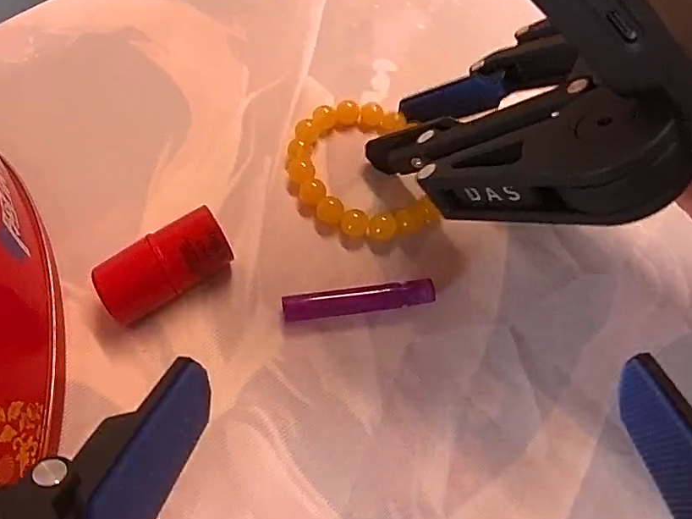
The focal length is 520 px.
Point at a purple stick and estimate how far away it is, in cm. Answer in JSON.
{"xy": [409, 293], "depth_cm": 20.1}
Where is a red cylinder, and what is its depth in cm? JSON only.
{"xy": [174, 258], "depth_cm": 17.6}
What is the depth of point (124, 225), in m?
0.20
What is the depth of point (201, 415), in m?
0.11
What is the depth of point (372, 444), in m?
0.17
